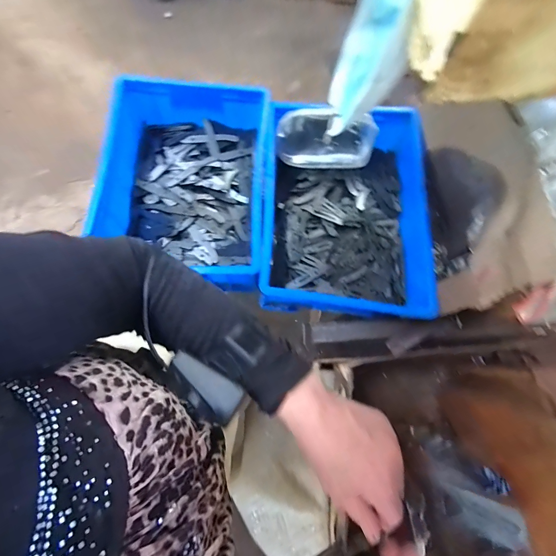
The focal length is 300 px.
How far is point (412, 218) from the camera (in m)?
0.546
